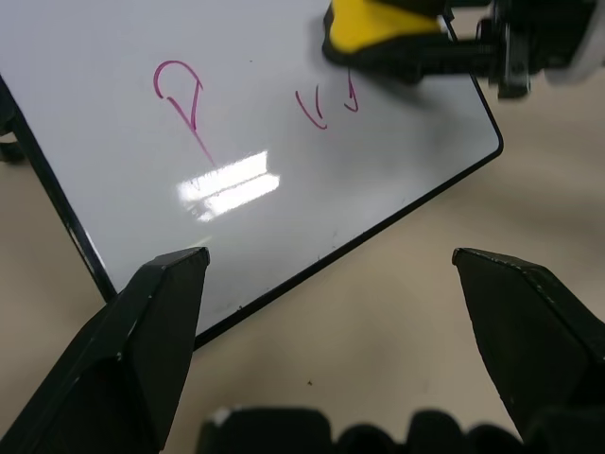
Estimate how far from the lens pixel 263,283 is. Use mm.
178 millimetres from the camera.
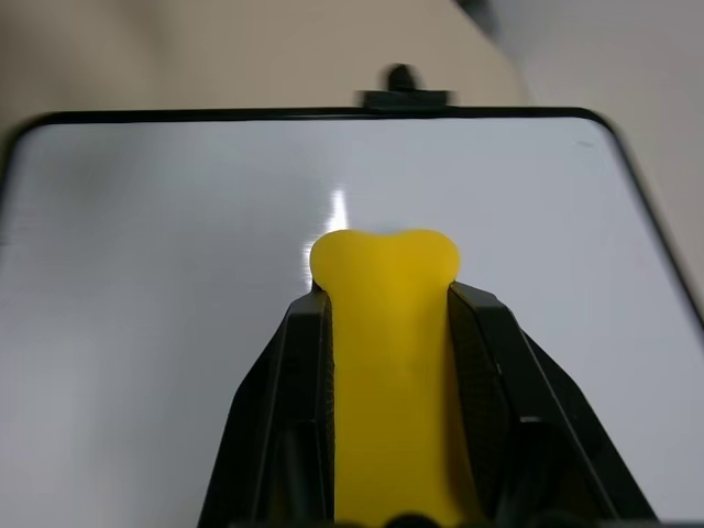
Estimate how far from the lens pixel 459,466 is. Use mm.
80 millimetres from the camera.
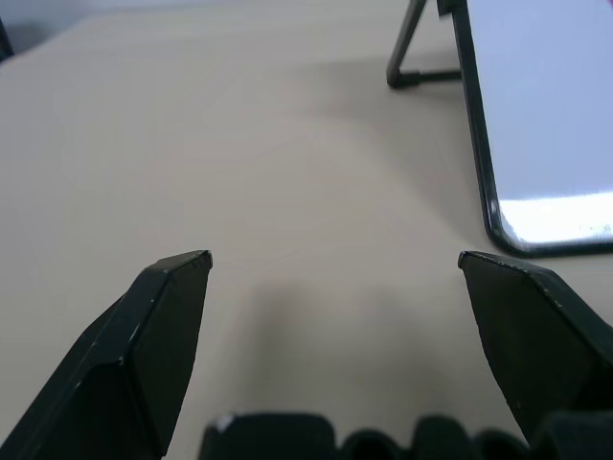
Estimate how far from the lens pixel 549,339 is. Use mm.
67 millimetres from the camera.
